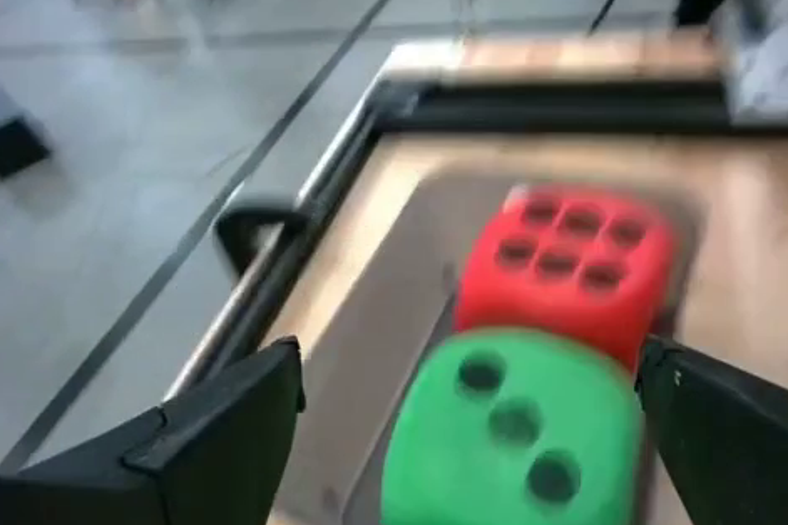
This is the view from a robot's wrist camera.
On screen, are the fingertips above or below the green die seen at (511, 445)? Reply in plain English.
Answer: The fingertips appear above the green die seen at (511, 445) in the image.
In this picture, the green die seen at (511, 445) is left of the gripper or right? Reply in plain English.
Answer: Right.
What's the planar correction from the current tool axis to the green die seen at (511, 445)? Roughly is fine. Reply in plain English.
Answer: The gripper should go 0.02 m right and 0.06 m down.
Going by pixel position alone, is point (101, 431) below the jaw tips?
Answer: Yes.
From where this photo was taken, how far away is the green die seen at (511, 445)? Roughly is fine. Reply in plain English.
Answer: That's 0.17 m.
